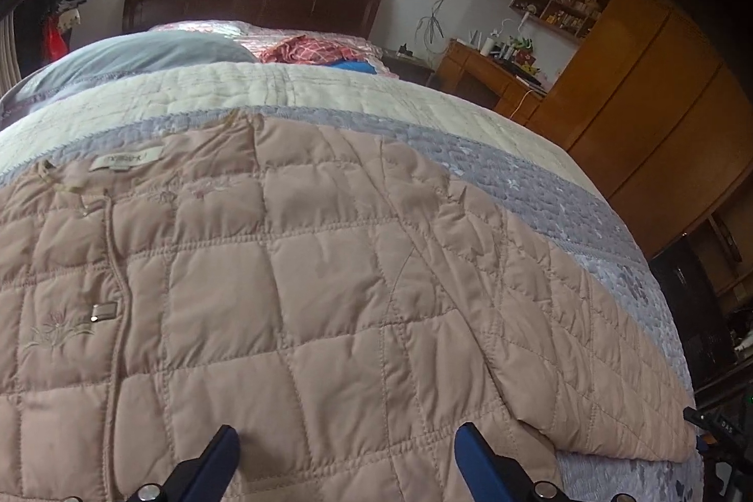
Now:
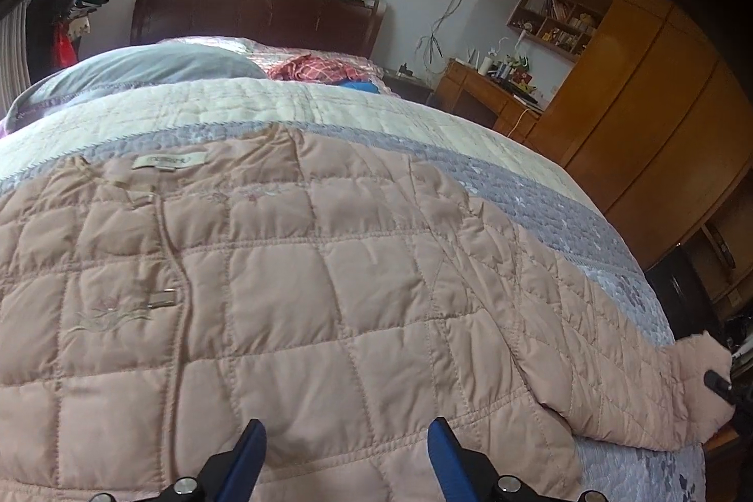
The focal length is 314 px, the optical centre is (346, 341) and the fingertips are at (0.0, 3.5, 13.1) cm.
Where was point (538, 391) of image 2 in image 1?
[515, 404]
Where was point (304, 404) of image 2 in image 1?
[236, 421]
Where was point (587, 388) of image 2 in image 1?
[576, 398]
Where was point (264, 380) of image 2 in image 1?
[196, 396]
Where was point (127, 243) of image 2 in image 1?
[75, 254]
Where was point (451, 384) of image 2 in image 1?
[406, 400]
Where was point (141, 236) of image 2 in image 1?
[88, 245]
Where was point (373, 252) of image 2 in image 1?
[326, 248]
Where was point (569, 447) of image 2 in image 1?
[549, 467]
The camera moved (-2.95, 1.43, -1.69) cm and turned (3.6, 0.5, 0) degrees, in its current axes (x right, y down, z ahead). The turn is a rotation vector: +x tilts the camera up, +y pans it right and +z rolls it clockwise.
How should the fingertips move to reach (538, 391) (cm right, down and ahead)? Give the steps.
Match in image 1: (515, 404)
Lens distortion: large, but it mostly cancels out here
Corrected for the turn = (515, 404) rotated by (-3.6, -0.5, 0) degrees = (514, 424)
Disparity in y = 424 − 391 = 33 px
Pixels from centre = 424 − 341 = 83 px
Depth = (focal length × move down − pixels from centre × move ahead) / disparity = (314 × 1.43 − 83 × (-1.69)) / 33 = (449.02 − (-140.27)) / 33 = 589.29 / 33 = 17.9 cm
Right of the camera ≈ 12.8 cm
Down from the camera ≈ 3.3 cm
From the fingertips = (right, down, depth) − fingertips = (12.8, 3.3, 17.9) − (0.0, 3.5, 13.1) = (12.8, -0.2, 4.8) cm
Between the fingers? no
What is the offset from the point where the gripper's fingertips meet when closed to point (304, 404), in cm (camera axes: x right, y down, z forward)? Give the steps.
Match in image 1: (236, 421)
Lens distortion: too large to triangulate
Depth by eye ≈ 14.1 cm
Right of the camera = (x − centre x) × depth / focal length = (304 − 346) × 14.1 / 314 = -1.9 cm
Down from the camera = (y − centre y) × depth / focal length = (404 − 341) × 14.1 / 314 = 2.8 cm
From the fingertips = (right, down, depth) − fingertips = (-1.9, 2.8, 14.1) − (0.0, 3.5, 13.1) = (-1.9, -0.7, 1.0) cm
Between the fingers? maybe
